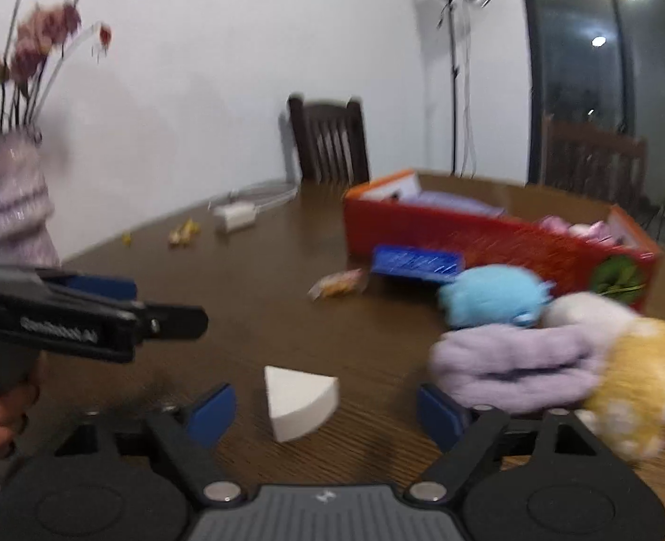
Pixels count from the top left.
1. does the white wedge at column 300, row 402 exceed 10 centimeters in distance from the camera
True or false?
true
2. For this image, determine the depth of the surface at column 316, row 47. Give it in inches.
about 38.0 inches
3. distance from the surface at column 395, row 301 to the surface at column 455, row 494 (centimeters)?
about 25.6 centimeters
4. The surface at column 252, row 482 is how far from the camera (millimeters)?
about 146 millimeters
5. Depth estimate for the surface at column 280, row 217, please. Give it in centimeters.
about 57.2 centimeters
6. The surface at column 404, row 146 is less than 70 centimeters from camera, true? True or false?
false
